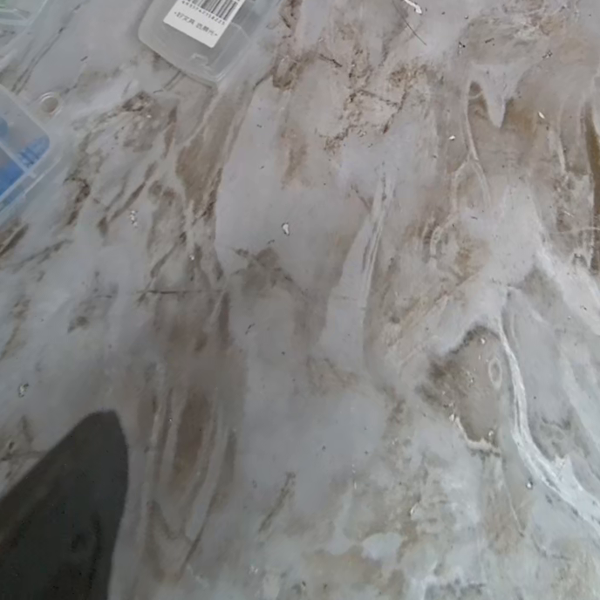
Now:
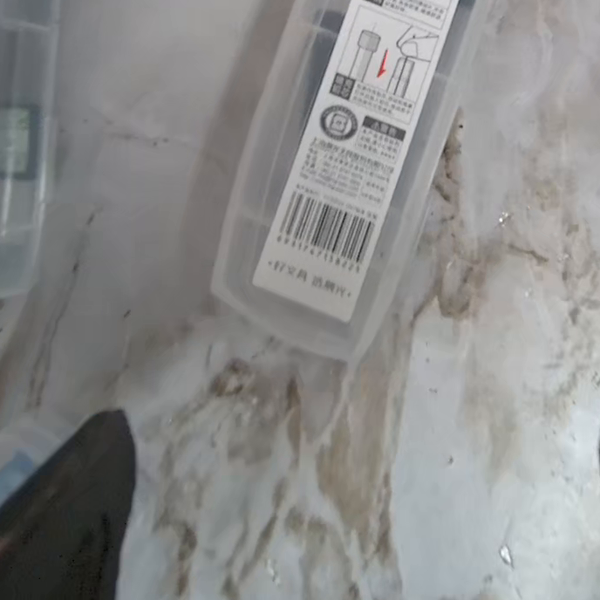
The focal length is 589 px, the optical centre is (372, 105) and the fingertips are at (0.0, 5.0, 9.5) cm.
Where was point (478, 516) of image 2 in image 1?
[272, 202]
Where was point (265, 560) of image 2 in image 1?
[130, 210]
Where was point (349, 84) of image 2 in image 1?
out of view
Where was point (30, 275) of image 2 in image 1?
[35, 17]
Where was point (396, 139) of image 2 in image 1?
out of view
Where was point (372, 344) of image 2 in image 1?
[227, 91]
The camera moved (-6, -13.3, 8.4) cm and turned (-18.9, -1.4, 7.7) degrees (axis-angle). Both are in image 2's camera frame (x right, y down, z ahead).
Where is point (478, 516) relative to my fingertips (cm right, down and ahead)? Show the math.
In image 1: (272, 202)
Lens distortion: small
Without the rotation = (272, 202) rotated by (18.9, 1.4, -7.7) degrees = (288, 18)
Shift in y = 18 - 516 = -498 px
Pixels from centre = 18 - 105 = -87 px
Depth = (focal length * move down - pixels from centre * move ahead) / shift = (589 * (-13.3) - (-87) * 8.4) / (-498) = (-7833.7 - (-730.8)) / (-498) = -7102.9 / (-498) = 14.3 cm
Right of the camera ≈ 2.6 cm
Down from the camera ≈ 9.3 cm
Offset = (right, down, depth) - fingertips = (2.6, 9.3, 14.3) - (0.0, 5.0, 9.5) = (2.6, 4.3, 4.8) cm
Is that point where the fingertips would close? no
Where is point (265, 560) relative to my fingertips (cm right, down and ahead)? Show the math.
In image 1: (130, 210)
Lens distortion: small
Without the rotation = (130, 210) rotated by (18.9, 1.4, -7.7) degrees = (152, 44)
Shift in y = 44 - 560 = -516 px
Pixels from centre = 44 - 105 = -61 px
Depth = (focal length * move down - pixels from centre * move ahead) / shift = (589 * (-13.3) - (-61) * 8.4) / (-516) = (-7833.7 - (-512.4)) / (-516) = -7321.3 / (-516) = 14.2 cm
Right of the camera ≈ -2.6 cm
Down from the camera ≈ 10.3 cm
Offset = (right, down, depth) - fingertips = (-2.6, 10.3, 14.2) - (0.0, 5.0, 9.5) = (-2.6, 5.3, 4.7) cm
Is that point where the fingertips would close? no
